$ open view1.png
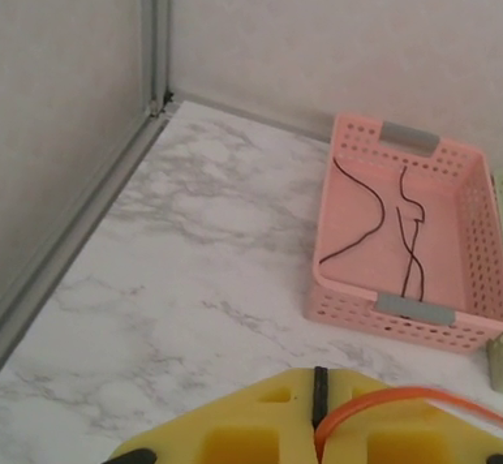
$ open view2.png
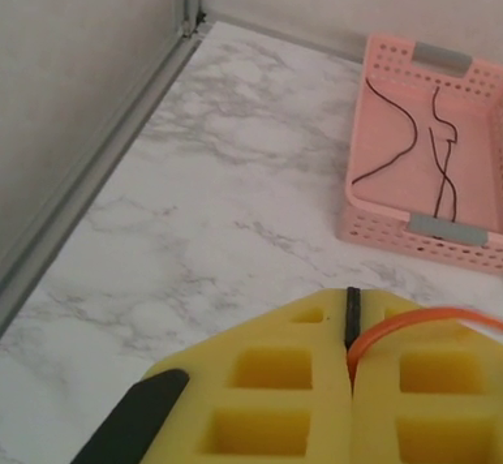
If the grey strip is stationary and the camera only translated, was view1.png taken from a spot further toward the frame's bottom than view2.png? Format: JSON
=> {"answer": "no"}
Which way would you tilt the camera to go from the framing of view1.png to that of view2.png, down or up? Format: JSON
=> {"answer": "down"}
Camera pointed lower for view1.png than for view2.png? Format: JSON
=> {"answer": "no"}
